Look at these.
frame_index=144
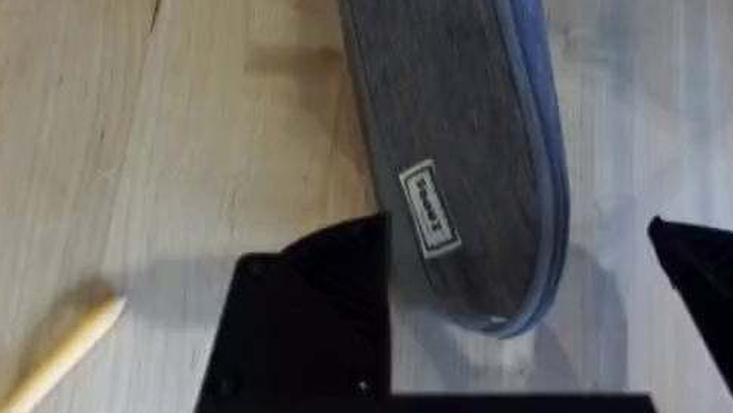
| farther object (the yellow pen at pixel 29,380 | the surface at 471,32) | The yellow pen at pixel 29,380. |
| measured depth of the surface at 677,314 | 27.8 centimeters. |
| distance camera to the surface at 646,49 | 30.9 centimeters. |
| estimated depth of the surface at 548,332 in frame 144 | 26.8 centimeters. |
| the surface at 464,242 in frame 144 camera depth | 21.4 centimeters. |
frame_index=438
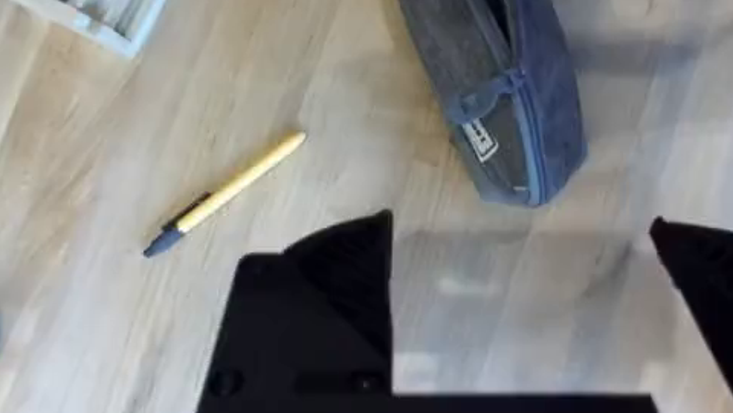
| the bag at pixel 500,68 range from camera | 29.9 centimeters. |
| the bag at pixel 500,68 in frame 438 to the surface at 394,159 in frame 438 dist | 11.7 centimeters. |
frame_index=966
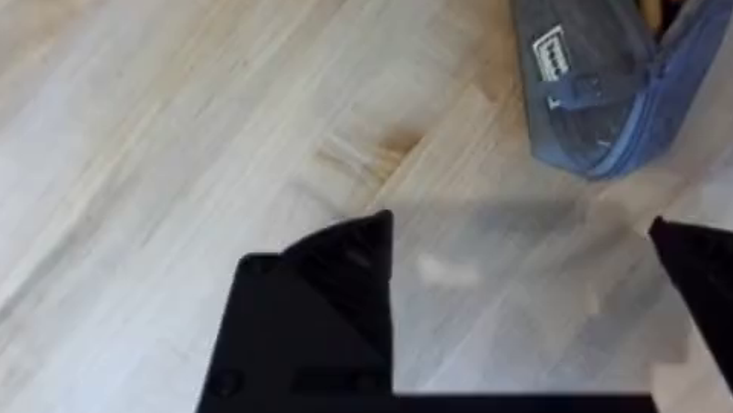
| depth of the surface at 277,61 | 35.1 centimeters. |
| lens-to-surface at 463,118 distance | 32.8 centimeters. |
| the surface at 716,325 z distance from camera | 16.5 centimeters. |
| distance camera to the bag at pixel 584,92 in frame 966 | 26.4 centimeters. |
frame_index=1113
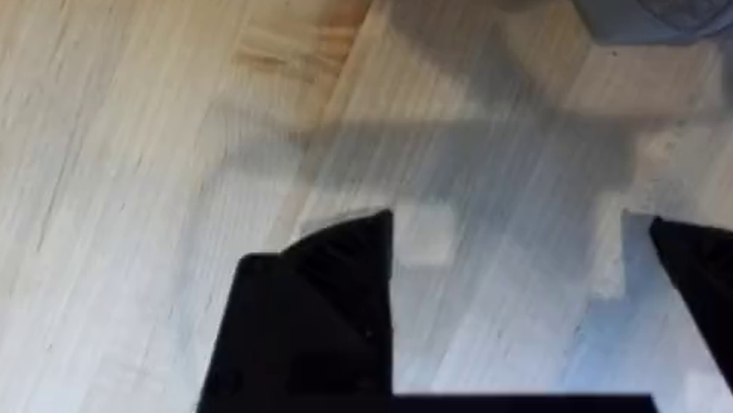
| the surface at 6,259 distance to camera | 26.0 centimeters. |
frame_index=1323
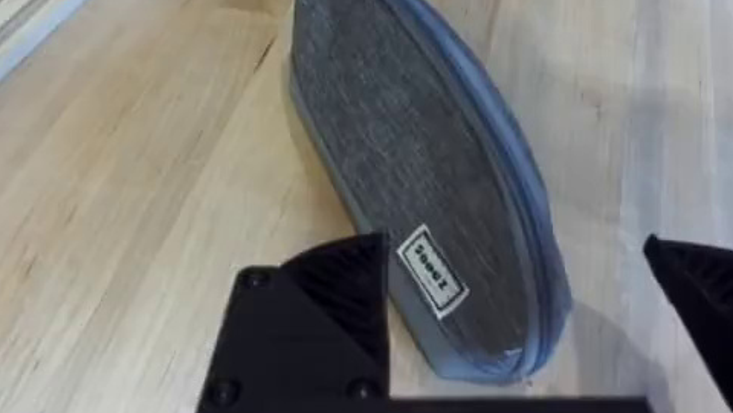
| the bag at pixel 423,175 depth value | 23.5 centimeters. |
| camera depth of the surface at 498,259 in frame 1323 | 21.2 centimeters. |
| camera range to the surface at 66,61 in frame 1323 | 34.9 centimeters. |
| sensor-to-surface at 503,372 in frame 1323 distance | 22.8 centimeters. |
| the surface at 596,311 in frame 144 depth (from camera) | 27.3 centimeters. |
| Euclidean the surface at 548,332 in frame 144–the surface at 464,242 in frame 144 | 8.8 centimeters. |
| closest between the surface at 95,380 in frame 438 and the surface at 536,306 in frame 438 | The surface at 536,306 in frame 438. |
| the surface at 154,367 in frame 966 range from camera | 34.0 centimeters. |
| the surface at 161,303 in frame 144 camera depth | 25.0 centimeters. |
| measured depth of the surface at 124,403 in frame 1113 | 25.6 centimeters. |
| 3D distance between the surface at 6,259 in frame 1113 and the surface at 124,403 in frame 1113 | 8.4 centimeters. |
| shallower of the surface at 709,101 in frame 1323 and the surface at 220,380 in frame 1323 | The surface at 220,380 in frame 1323. |
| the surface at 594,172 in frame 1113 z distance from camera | 23.2 centimeters. |
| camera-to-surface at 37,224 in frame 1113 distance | 25.8 centimeters. |
